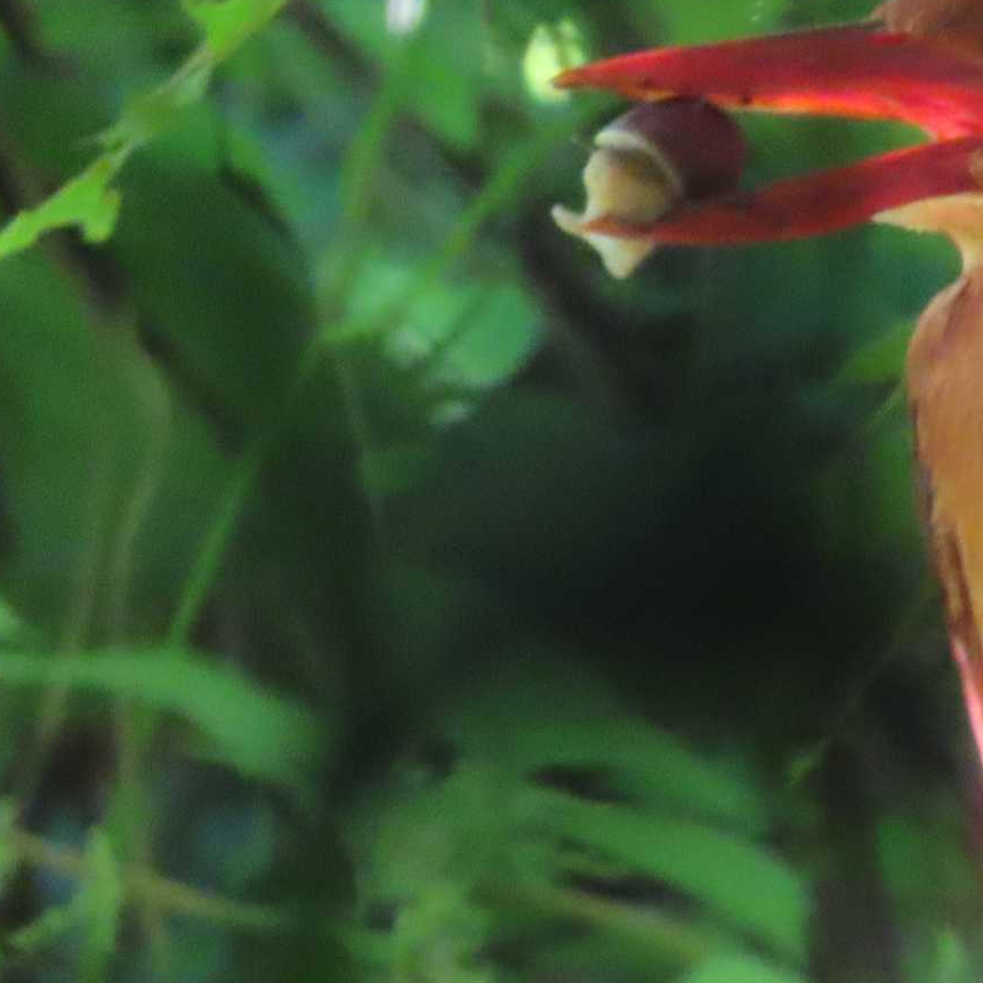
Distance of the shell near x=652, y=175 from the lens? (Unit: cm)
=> 47.7
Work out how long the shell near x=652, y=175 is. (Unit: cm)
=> 2.3
